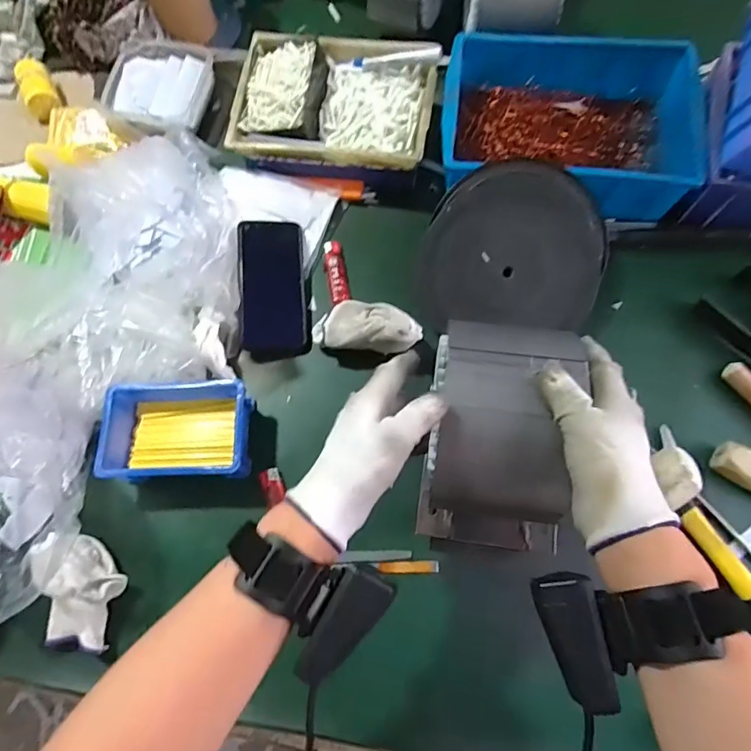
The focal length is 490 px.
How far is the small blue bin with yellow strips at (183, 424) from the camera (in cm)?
52.5
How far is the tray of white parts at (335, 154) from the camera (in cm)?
63.2
